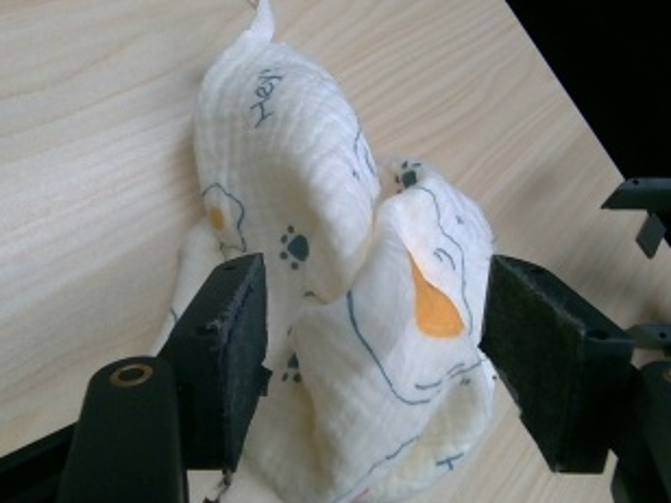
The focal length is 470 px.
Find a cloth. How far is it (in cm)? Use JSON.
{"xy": [371, 238], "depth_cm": 14.3}
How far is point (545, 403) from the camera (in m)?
0.08
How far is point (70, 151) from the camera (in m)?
0.19
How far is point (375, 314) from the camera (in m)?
0.12
